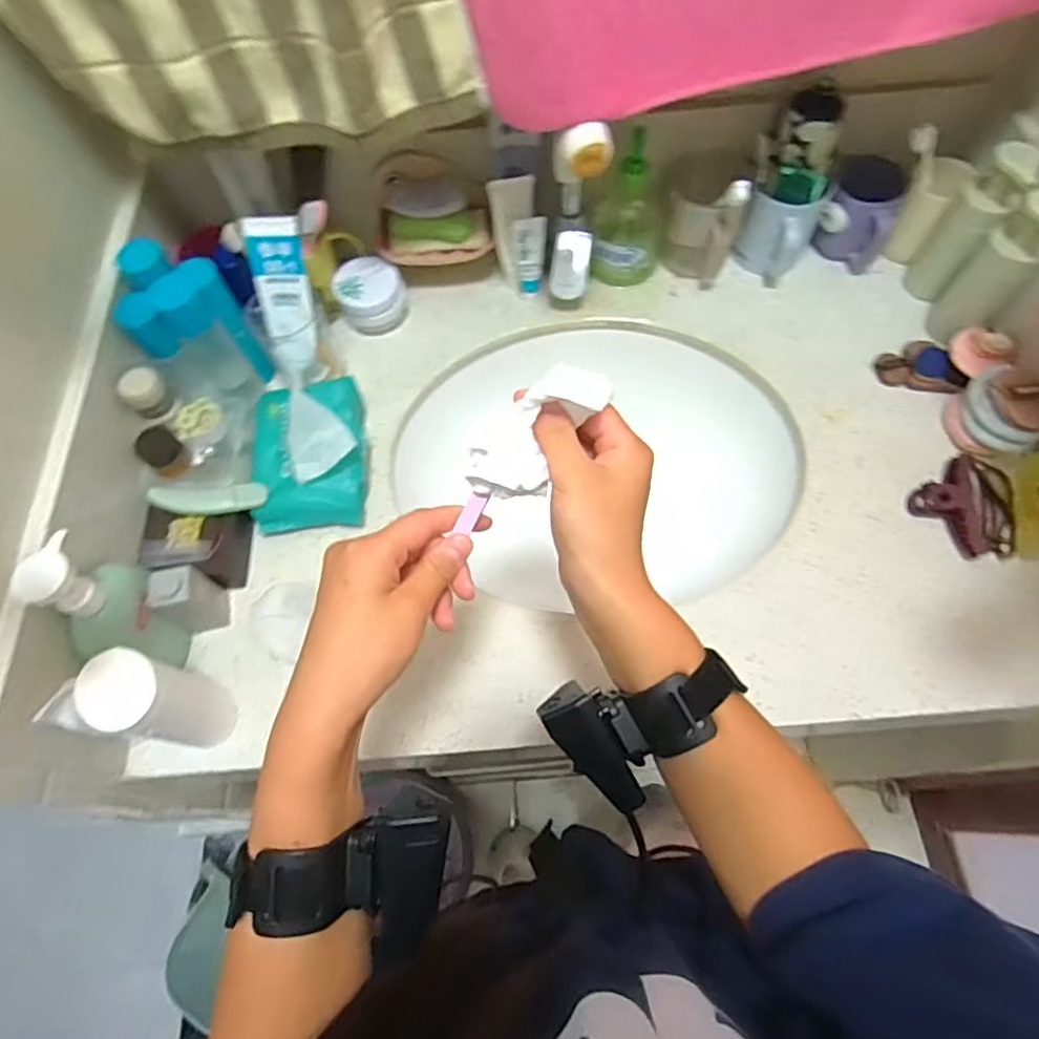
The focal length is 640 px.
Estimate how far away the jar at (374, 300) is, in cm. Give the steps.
Opposite edges: (369, 255), (369, 336)
Real size ≈ 9.2 cm
Size in pixels = 336 - 255 = 81 px
Depth = focal length × real size / size in pixels = 640 × 9.2 / 81 = 72.7 cm
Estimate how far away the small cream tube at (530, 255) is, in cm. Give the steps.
Opposite edges: (530, 217), (530, 295)
Real size ≈ 8.8 cm
Size in pixels = 295 - 217 = 78 px
Depth = focal length × real size / size in pixels = 640 × 8.8 / 78 = 72.2 cm
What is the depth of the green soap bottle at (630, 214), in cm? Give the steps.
Opposite edges: (636, 125), (631, 286)
Real size ≈ 17.8 cm
Size in pixels = √((636 - 631)² + (286 - 125)²) = 161 px
Depth = focal length × real size / size in pixels = 640 × 17.8 / 161 = 70.8 cm
